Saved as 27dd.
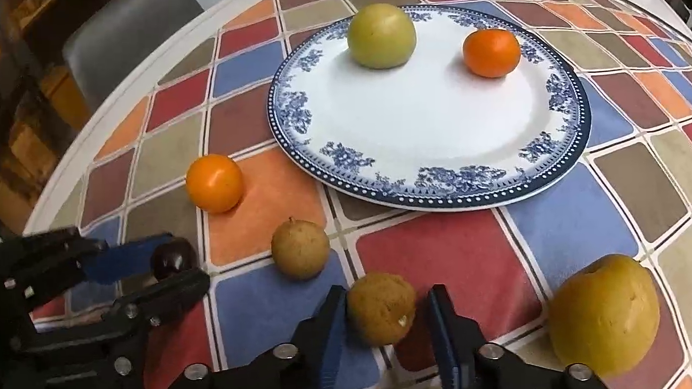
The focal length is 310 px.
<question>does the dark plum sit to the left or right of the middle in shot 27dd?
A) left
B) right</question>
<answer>A</answer>
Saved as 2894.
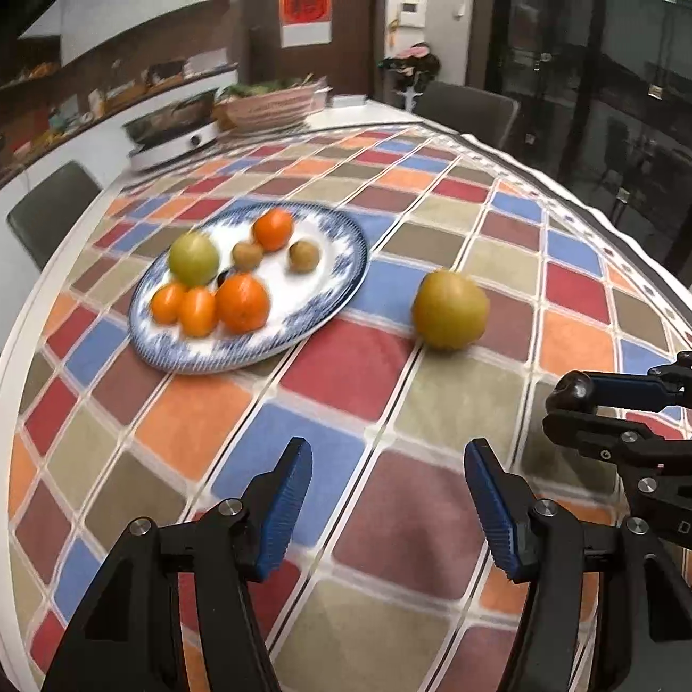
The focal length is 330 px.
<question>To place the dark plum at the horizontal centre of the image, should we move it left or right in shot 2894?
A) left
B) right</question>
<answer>A</answer>
